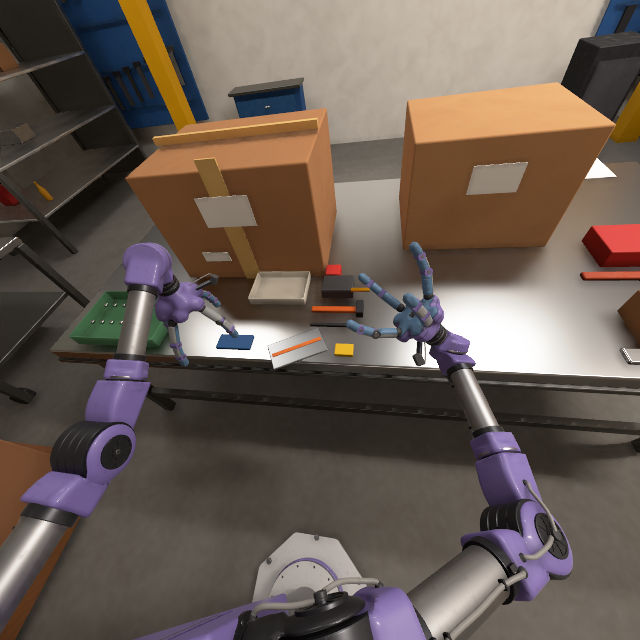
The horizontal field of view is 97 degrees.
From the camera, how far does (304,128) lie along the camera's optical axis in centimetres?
110.7

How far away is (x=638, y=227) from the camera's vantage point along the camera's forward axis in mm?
1160

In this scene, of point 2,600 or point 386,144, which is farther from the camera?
point 386,144

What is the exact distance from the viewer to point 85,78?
12.259ft

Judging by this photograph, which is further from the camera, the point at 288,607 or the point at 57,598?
the point at 57,598

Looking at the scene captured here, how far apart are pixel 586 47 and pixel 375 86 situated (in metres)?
2.219

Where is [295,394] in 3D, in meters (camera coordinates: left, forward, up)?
(0.165, 1.911, -0.503)

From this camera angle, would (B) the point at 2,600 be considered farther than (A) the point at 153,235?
No

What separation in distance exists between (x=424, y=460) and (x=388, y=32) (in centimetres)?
469.5

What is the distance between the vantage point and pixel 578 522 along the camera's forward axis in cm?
131.8

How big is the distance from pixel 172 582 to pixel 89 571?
470 millimetres

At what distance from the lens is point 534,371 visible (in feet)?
3.043

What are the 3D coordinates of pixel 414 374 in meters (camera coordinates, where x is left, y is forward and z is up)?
(-0.341, 1.021, -0.197)

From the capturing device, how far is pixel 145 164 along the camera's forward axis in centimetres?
113.9

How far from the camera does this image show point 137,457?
1.789 meters

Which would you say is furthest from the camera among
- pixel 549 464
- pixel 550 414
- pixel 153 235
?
pixel 153 235

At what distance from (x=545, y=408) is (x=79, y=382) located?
3.250m

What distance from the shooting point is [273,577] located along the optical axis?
1307 millimetres

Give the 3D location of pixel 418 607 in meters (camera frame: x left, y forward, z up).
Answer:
(-0.116, 0.334, -0.340)

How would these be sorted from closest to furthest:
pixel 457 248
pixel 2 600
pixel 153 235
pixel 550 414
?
1. pixel 2 600
2. pixel 457 248
3. pixel 550 414
4. pixel 153 235

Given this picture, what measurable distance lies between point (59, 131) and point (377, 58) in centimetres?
401.1

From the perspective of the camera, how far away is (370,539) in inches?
54.39

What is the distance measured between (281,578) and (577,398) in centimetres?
185.0
